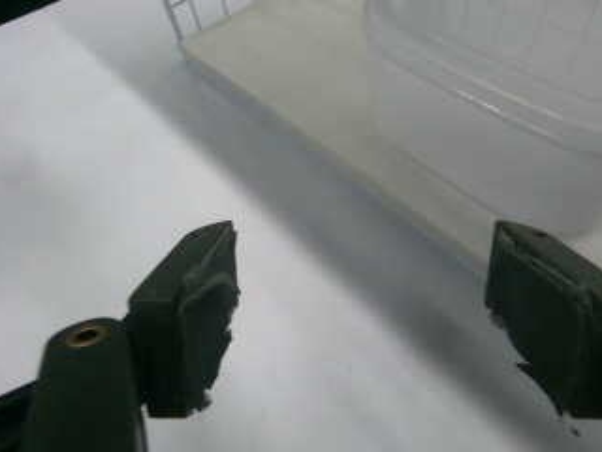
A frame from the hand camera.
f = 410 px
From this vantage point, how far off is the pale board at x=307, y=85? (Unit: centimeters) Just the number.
23.9

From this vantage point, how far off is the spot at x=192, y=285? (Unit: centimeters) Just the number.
7.9

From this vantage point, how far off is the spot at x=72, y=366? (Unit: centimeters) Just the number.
6.3

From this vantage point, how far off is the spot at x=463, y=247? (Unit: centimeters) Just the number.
16.7

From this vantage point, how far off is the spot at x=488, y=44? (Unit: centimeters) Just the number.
24.7

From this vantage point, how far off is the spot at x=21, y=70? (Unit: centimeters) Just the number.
31.7

